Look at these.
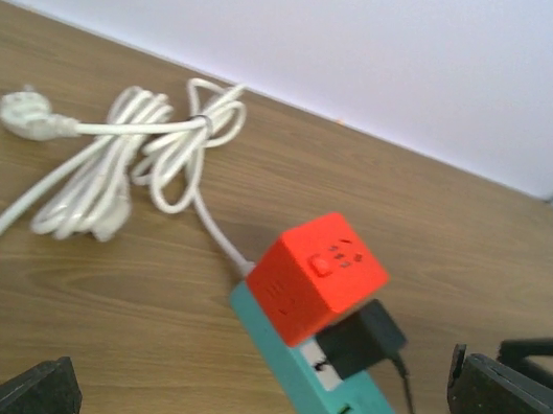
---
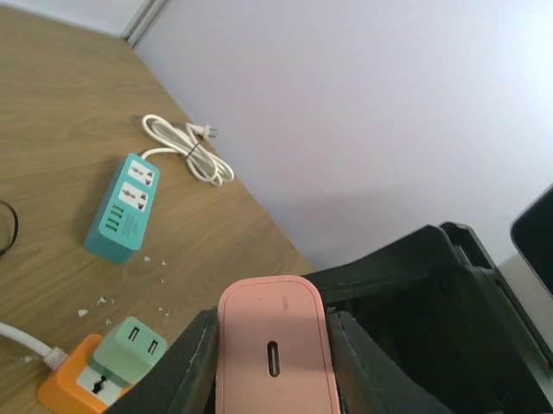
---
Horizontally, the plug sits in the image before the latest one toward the left.
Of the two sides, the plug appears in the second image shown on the left.
